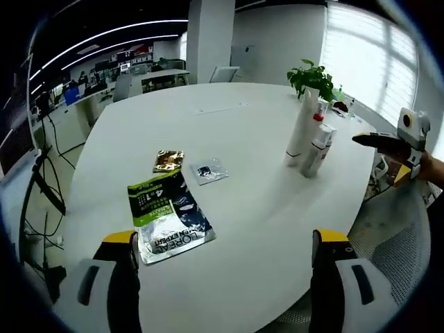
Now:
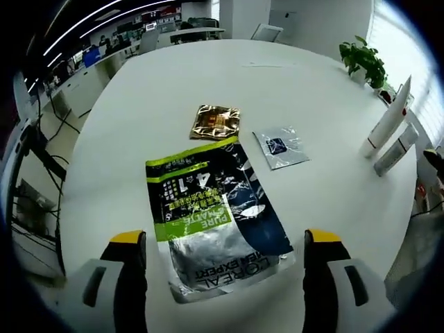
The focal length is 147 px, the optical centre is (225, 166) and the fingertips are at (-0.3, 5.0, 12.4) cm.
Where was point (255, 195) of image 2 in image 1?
[188, 199]
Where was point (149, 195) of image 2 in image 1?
[130, 204]
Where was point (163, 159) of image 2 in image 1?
[137, 185]
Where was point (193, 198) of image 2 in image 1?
[154, 202]
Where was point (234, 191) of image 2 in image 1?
[176, 198]
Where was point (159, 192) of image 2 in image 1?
[135, 202]
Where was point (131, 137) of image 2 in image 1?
[116, 171]
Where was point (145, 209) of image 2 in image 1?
[127, 211]
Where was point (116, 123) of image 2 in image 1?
[104, 162]
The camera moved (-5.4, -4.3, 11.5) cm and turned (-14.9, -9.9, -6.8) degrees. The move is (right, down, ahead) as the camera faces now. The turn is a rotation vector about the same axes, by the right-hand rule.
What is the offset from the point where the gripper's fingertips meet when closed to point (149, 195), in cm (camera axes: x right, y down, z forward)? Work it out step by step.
In image 1: (130, 204)
Lens distortion: too large to triangulate
Depth by eye ≈ 13.9 cm
Right of the camera ≈ -8.0 cm
Down from the camera ≈ 3.2 cm
Offset = (right, down, depth) − fingertips = (-8.0, 3.2, 13.9) − (-0.3, 5.0, 12.4) = (-7.7, -1.8, 1.5) cm
If I closed now, would that point be between the fingertips? no
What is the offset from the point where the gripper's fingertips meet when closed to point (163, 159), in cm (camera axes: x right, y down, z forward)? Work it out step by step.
In image 1: (137, 185)
Lens distortion: too large to triangulate
Depth by eye ≈ 16.7 cm
Right of the camera ≈ -7.5 cm
Down from the camera ≈ -0.8 cm
Offset = (right, down, depth) − fingertips = (-7.5, -0.8, 16.7) − (-0.3, 5.0, 12.4) = (-7.2, -5.8, 4.3) cm
If I closed now, would that point be between the fingertips? no
